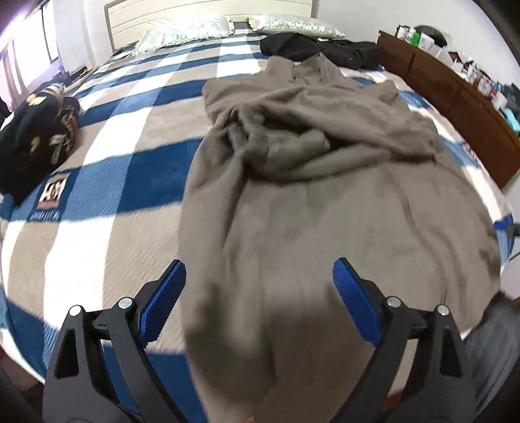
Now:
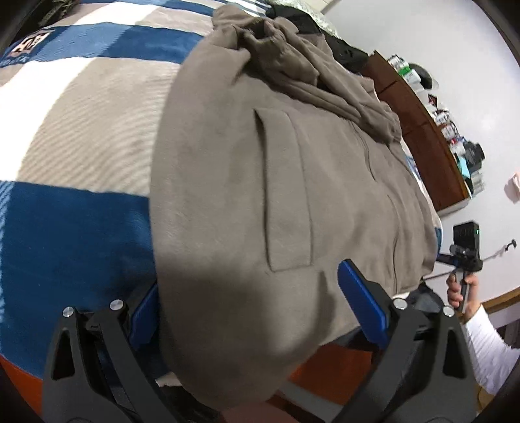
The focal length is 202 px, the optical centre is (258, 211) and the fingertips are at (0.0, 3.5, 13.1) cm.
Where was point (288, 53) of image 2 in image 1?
[273, 150]
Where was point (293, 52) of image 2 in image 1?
[280, 143]
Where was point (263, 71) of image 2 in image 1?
[262, 174]
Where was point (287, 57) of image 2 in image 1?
[274, 156]
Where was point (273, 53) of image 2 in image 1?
[259, 160]
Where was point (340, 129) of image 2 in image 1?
[368, 192]
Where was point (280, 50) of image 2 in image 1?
[263, 155]
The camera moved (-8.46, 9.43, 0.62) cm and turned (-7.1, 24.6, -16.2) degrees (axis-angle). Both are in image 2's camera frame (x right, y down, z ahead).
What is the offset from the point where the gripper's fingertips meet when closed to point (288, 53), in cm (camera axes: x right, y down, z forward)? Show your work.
Match in image 1: (273, 150)
Lens distortion: too large to triangulate
Estimated depth ≈ 18.8 cm
Right of the camera ≈ 3.6 cm
Down from the camera ≈ -19.3 cm
From the fingertips = (right, down, depth) - fingertips = (3.6, -19.3, 18.8) - (0.0, 3.5, 13.1) = (3.6, -22.8, 5.7) cm
If I closed now, would that point be between the fingertips? no
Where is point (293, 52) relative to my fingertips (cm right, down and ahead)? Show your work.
Match in image 1: (280, 143)
Lens distortion: too large to triangulate
Estimated depth ≈ 19.5 cm
Right of the camera ≈ 4.4 cm
Down from the camera ≈ -20.2 cm
From the fingertips = (right, down, depth) - fingertips = (4.4, -20.2, 19.5) - (0.0, 3.5, 13.1) = (4.4, -23.7, 6.4) cm
If I closed now, would that point be between the fingertips? no
